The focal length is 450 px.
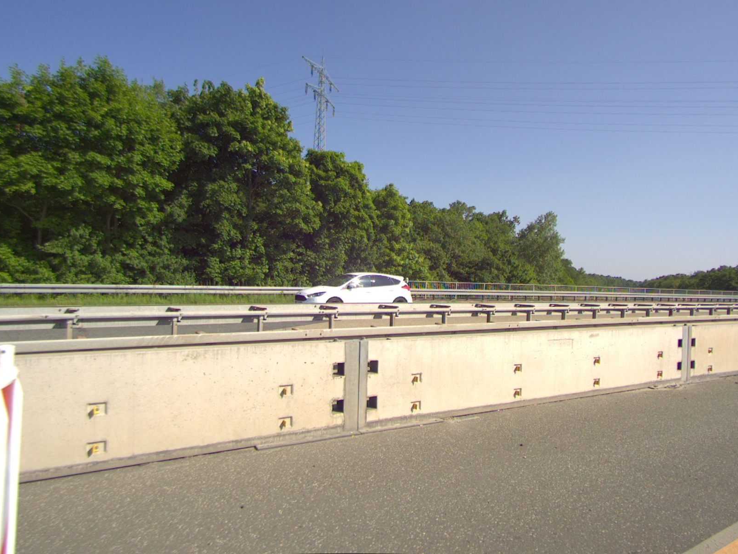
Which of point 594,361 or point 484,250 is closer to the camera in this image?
point 594,361

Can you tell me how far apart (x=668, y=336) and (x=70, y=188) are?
62.5 ft

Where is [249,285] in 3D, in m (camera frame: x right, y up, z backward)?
(-5.42, -0.36, -20.35)

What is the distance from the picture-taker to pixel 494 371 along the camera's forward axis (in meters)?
5.32

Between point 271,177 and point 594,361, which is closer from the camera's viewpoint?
point 594,361

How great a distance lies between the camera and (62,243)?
17.8 m

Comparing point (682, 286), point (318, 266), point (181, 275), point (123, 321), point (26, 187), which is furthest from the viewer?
point (682, 286)

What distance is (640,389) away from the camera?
649cm

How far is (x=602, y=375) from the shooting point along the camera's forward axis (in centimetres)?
636

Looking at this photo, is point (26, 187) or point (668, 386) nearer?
point (668, 386)

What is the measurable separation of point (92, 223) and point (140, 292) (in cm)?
341

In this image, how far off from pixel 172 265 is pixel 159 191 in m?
3.46

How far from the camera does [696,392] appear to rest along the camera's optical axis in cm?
644

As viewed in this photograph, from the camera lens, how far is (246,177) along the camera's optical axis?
925 inches

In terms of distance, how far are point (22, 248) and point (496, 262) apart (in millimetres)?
42818

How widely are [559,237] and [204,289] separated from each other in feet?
204

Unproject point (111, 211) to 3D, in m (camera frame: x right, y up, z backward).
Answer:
(-11.26, 2.74, -19.48)

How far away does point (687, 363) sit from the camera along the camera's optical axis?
7416 mm

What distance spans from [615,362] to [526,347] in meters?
1.81

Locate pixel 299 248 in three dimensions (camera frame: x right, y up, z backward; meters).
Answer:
(-4.12, 1.61, -26.46)

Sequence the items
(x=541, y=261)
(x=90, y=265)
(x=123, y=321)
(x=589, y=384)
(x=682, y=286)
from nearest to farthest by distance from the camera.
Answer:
(x=589, y=384)
(x=123, y=321)
(x=90, y=265)
(x=682, y=286)
(x=541, y=261)

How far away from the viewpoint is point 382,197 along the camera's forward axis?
98.1ft

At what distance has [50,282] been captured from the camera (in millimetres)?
16016
